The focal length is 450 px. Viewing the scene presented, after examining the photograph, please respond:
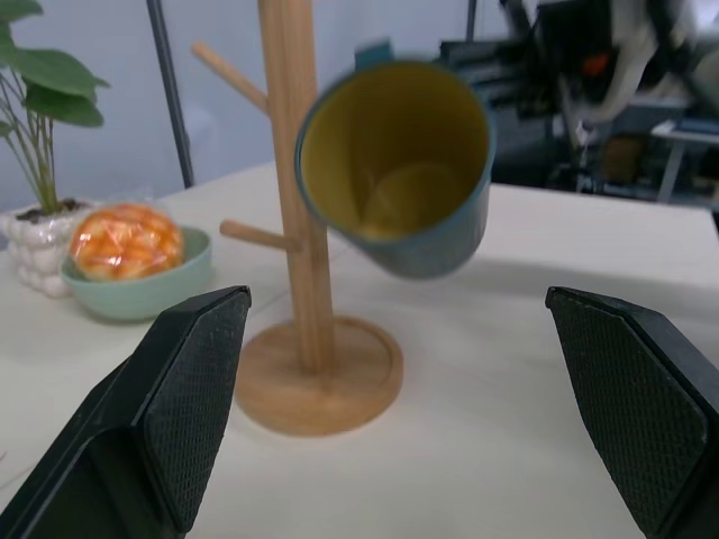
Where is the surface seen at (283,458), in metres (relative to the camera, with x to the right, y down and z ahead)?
(-0.046, 0.115, 0.269)

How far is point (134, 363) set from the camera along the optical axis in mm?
66

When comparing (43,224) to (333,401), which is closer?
(333,401)

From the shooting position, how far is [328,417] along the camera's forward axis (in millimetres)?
286

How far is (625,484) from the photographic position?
7.1 cm

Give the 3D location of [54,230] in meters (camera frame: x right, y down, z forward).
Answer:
(-0.323, -0.043, 0.464)

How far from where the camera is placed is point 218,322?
0.083 m

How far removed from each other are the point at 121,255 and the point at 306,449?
0.261m

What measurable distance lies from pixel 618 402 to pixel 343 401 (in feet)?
0.772

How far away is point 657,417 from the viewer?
2.58 inches

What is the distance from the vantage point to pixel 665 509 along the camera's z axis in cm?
6.2

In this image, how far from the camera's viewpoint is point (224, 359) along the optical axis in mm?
85

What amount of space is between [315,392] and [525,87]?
0.752 ft

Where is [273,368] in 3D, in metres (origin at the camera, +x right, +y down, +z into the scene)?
(-0.062, 0.071, 0.321)

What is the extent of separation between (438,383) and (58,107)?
1.412 ft

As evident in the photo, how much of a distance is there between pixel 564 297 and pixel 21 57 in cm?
50.7

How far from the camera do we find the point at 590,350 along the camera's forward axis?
0.084 metres

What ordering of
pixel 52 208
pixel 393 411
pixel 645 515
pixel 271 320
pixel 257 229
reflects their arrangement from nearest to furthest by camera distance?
pixel 645 515
pixel 257 229
pixel 393 411
pixel 271 320
pixel 52 208

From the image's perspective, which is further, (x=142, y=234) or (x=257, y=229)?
(x=142, y=234)

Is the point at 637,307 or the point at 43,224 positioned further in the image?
the point at 43,224

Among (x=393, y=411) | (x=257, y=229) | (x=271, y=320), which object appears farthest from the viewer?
(x=271, y=320)

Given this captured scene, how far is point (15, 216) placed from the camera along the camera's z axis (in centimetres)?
50.9

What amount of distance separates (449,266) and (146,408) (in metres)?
0.190
